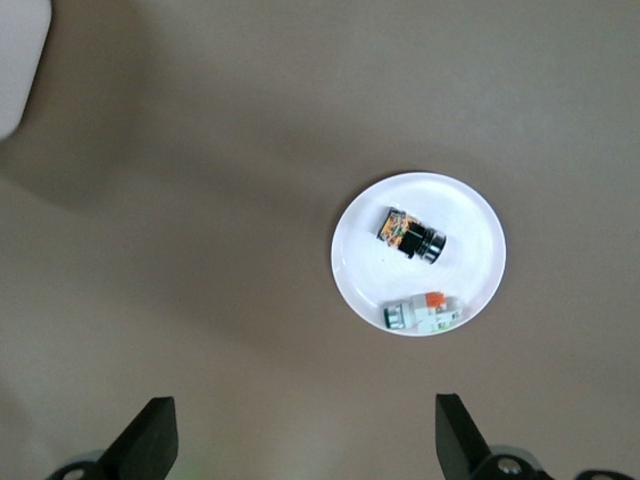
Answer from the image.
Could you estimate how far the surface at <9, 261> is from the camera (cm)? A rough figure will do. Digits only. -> 56
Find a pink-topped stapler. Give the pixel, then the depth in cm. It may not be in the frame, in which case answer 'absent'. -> absent
